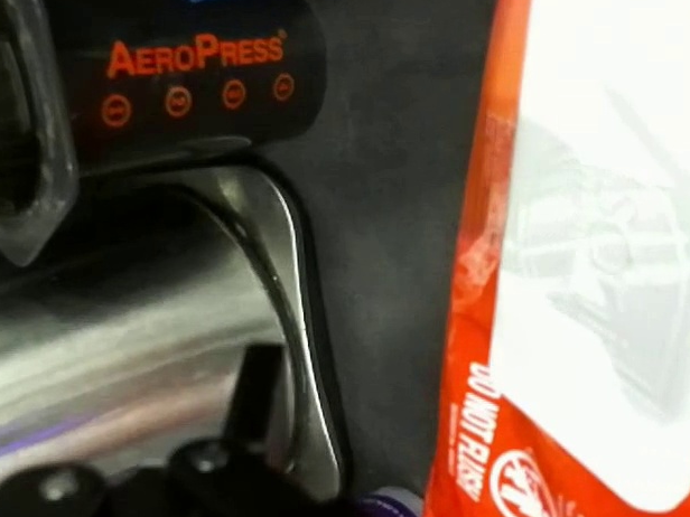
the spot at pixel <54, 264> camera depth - 310 millimeters
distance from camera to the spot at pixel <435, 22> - 277 millimeters
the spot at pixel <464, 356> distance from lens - 238 millimeters
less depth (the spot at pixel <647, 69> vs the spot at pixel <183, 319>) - the spot at pixel <647, 69>
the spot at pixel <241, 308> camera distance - 335 millimeters
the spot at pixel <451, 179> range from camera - 287 millimeters
